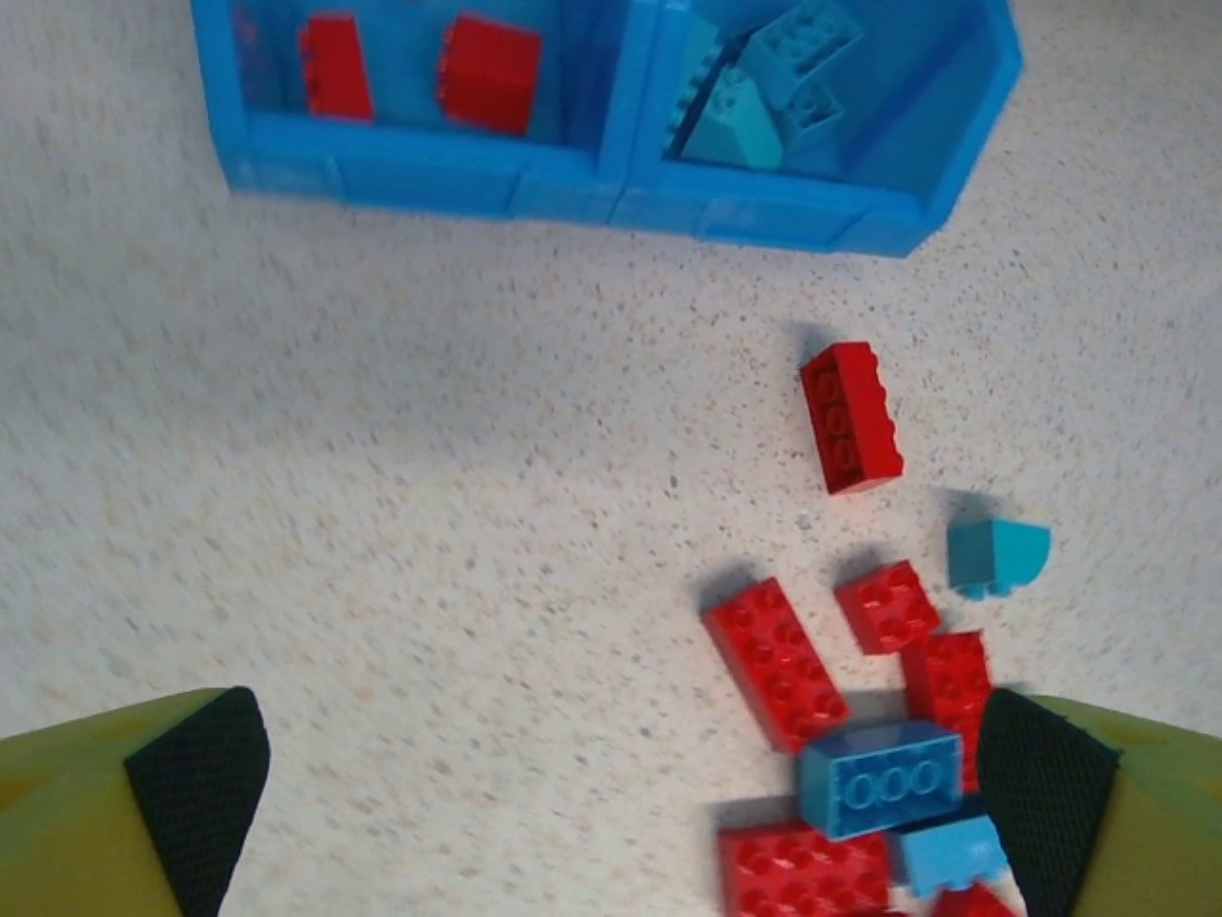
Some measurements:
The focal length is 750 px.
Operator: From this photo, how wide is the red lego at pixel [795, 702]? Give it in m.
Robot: 0.033 meters
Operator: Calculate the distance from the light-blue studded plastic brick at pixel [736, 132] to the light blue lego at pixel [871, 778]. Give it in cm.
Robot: 28.2 centimeters
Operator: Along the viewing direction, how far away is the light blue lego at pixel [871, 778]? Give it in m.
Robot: 0.282 meters
